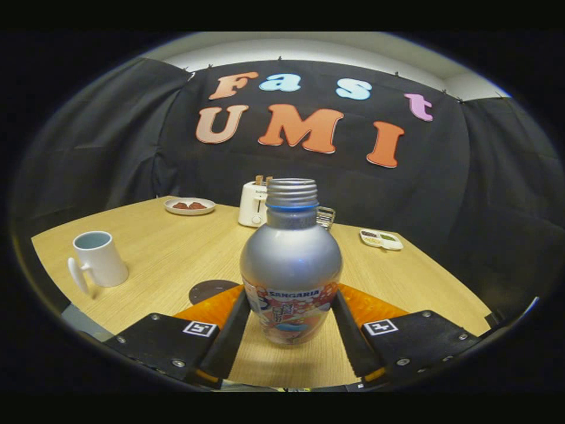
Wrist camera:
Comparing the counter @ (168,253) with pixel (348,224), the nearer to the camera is the counter @ (168,253).
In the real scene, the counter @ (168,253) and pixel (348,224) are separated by 80.5 cm, point to point.
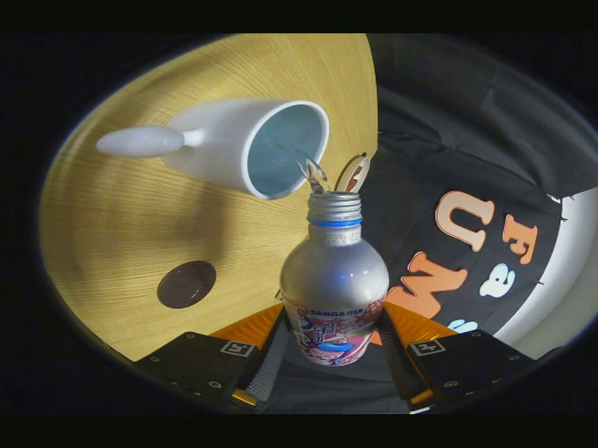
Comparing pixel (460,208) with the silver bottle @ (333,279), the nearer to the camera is the silver bottle @ (333,279).
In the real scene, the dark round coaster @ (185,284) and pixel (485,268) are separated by 112.4 cm, point to point.
